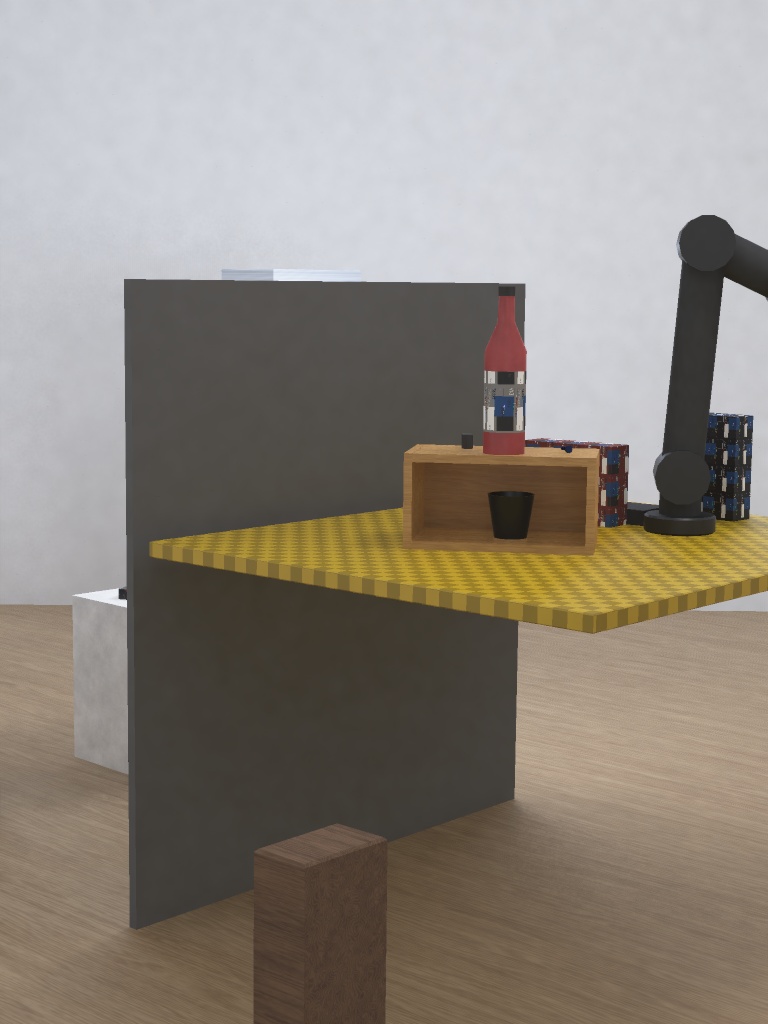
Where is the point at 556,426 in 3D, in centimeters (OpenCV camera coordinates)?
(65.4, -32.4, 655.8)

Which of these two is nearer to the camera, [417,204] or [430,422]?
[430,422]

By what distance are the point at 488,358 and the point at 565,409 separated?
136.96 inches

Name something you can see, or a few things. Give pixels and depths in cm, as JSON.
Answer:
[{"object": "bottle", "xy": [505, 383], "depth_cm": 309.7}]

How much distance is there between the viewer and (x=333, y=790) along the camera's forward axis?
3.708 meters

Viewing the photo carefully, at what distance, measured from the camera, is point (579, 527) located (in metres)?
3.275

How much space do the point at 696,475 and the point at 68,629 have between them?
3.351m

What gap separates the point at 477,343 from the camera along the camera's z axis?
392.6 cm

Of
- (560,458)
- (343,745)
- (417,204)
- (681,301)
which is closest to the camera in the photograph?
(560,458)

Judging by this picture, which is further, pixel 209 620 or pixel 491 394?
pixel 209 620

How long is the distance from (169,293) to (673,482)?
1030mm

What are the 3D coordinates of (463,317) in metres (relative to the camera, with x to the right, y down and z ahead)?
(0.178, -0.436, 3.880)

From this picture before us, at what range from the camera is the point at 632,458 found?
6.577 m

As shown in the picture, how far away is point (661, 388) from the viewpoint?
6.543 meters

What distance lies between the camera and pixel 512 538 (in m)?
3.175

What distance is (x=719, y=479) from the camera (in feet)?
11.739

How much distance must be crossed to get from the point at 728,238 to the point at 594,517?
2.049ft

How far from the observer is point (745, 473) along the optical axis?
11.751 feet
